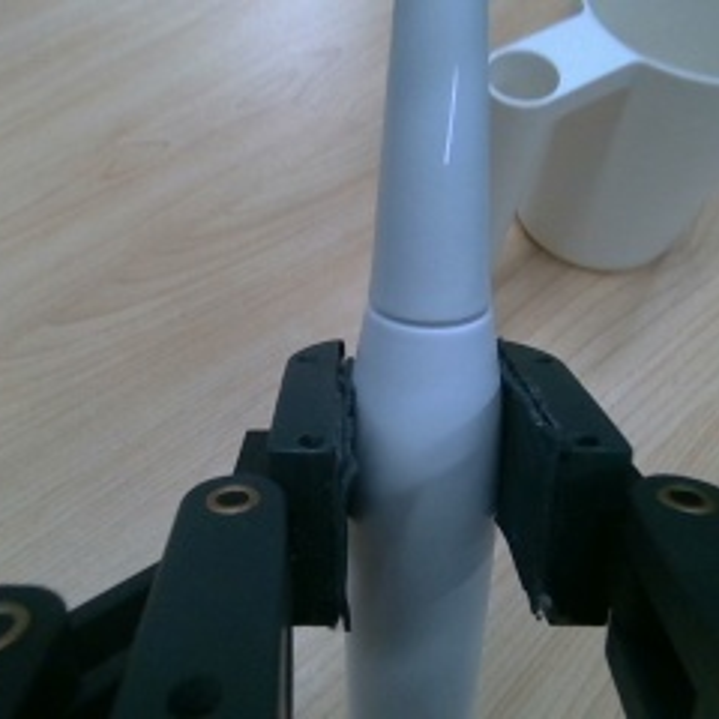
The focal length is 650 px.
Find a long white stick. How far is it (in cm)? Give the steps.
Location: (426, 375)
Endpoints: (358, 358), (496, 361)
Apparent span = √((496 - 358)² + (361 - 358)²) = 138 px
Physical span ≈ 1.9 cm
Depth = focal length × physical span / apparent span = 650 × 1.9 / 138 = 8.9 cm
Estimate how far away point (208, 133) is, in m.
0.293
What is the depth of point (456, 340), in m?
0.088
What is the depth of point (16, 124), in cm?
29.5
